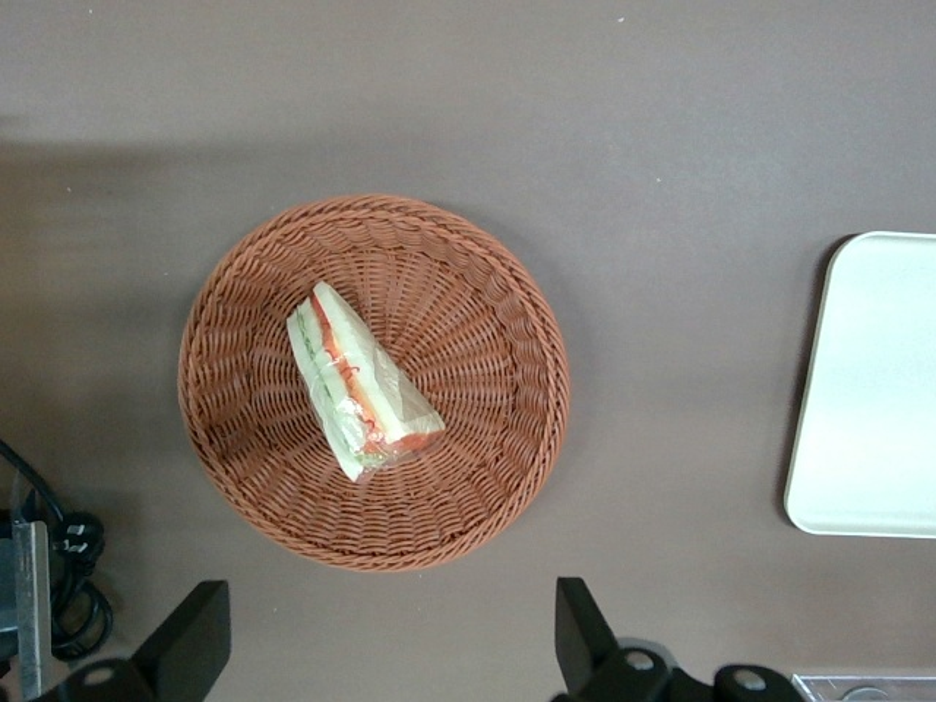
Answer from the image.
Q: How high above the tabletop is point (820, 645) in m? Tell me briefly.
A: Its height is 0.000m.
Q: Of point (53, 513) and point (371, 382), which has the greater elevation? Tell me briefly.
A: It's point (371, 382).
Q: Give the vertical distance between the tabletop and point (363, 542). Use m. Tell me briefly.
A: Its height is 0.036m.
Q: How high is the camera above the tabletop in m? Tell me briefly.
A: The camera is at 0.464m.
